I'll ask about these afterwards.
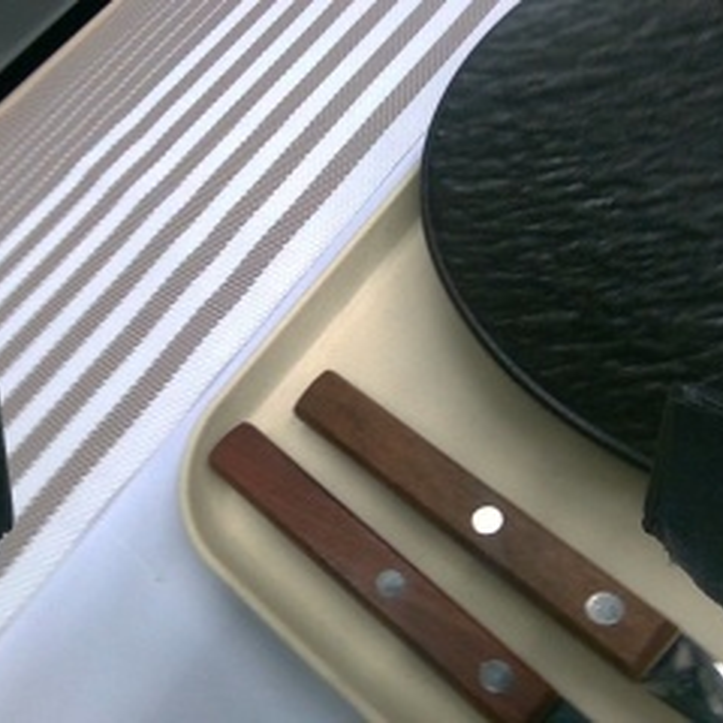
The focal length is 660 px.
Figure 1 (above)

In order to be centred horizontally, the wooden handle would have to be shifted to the left.
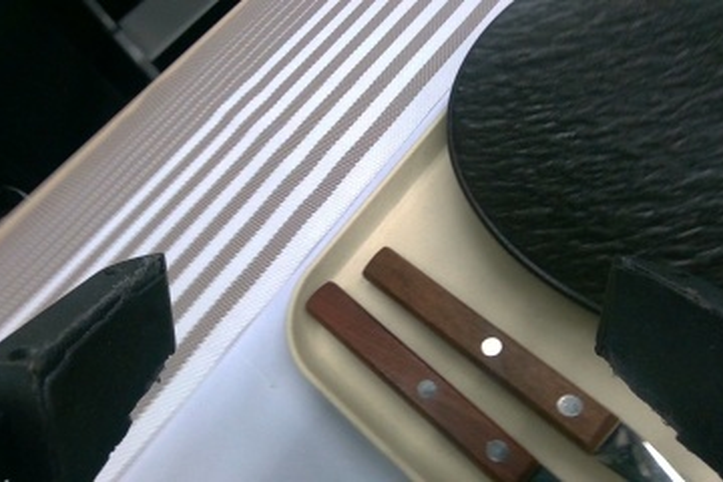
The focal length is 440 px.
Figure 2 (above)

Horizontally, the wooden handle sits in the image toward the right.
